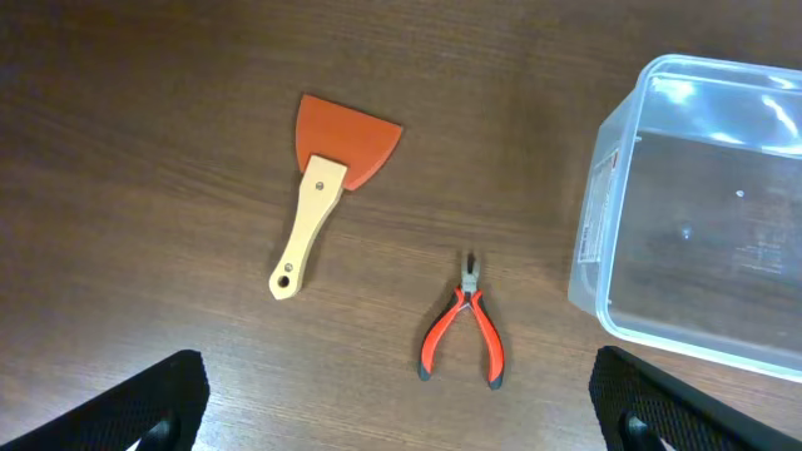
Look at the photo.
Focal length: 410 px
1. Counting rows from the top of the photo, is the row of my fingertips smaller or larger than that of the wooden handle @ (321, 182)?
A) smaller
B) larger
B)
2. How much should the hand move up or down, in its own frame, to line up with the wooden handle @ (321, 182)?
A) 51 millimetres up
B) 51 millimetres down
B)
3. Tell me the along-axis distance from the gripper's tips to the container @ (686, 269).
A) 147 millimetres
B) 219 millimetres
B)
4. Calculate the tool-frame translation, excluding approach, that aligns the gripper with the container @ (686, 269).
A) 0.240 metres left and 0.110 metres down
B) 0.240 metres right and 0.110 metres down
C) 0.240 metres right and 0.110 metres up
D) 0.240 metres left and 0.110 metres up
B)
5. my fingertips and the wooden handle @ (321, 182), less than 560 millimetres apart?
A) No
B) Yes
B)
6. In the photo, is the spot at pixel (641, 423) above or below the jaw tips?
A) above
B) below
B)
